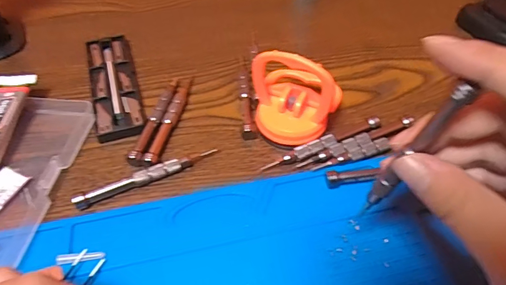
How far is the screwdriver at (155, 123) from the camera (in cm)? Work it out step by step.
Opposite edges: (174, 79), (135, 166)
Real span across the view: about 7.6 cm
Span in the image = sqrt((174 - 135)^2 + (166 - 79)^2) = 95 px
Focal length: about 400 px
Distance from the camera = focal length * real span / span in the image = 400 * 7.6 / 95 = 32.0 cm
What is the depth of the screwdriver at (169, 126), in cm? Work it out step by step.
Opposite edges: (191, 79), (147, 165)
Real span across the view: about 7.8 cm
Span in the image = sqrt((191 - 147)^2 + (165 - 79)^2) = 97 px
Distance from the camera = focal length * real span / span in the image = 400 * 7.8 / 97 = 32.2 cm
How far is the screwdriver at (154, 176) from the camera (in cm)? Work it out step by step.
Opposite edges: (73, 204), (217, 149)
Real span across the view: about 10.9 cm
Span in the image = sqrt((217 - 73)^2 + (204 - 149)^2) = 154 px
Distance from the camera = focal length * real span / span in the image = 400 * 10.9 / 154 = 28.3 cm
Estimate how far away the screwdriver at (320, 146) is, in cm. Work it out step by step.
Opposite edges: (260, 169), (380, 120)
Real span across the view: about 9.7 cm
Span in the image = sqrt((380 - 260)^2 + (169 - 120)^2) = 130 px
Distance from the camera = focal length * real span / span in the image = 400 * 9.7 / 130 = 29.8 cm
